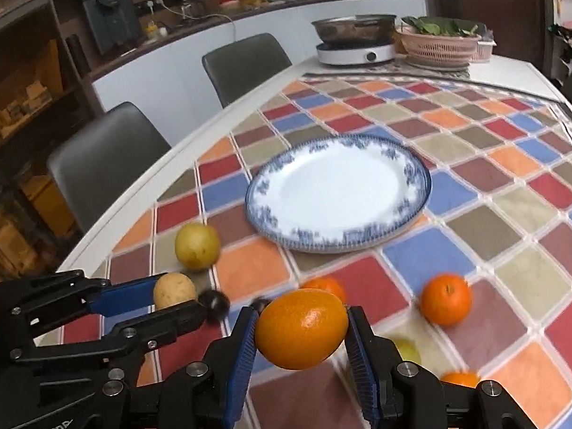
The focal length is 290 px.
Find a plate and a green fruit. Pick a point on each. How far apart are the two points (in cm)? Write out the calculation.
Plate: pixel (342, 193), depth ≈ 32.9 cm
Green fruit: pixel (198, 244), depth ≈ 26.6 cm
Offset in the image plane ≈ 15.6 cm
Depth offset = 32.9 - 26.6 = 6.3 cm
Distance = √(offset in the image plane² + depth offset²) = √(15.6² + 6.3²) = 16.8 cm
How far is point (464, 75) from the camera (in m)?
0.59
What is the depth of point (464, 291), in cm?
18.3
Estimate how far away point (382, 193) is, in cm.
31.6
